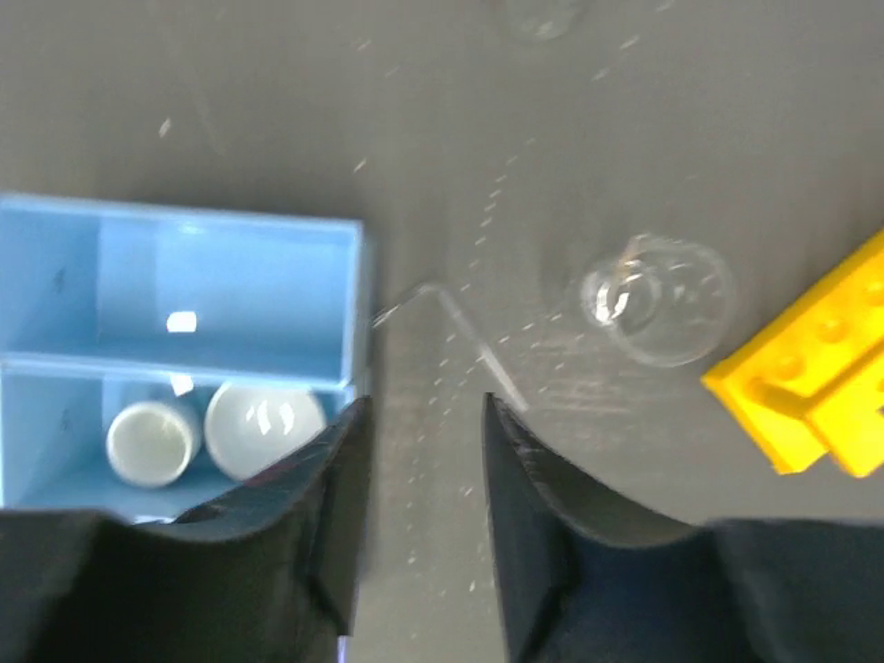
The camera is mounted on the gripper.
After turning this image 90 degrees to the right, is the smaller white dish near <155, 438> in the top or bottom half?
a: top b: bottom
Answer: a
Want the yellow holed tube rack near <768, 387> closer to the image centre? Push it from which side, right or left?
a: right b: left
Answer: a
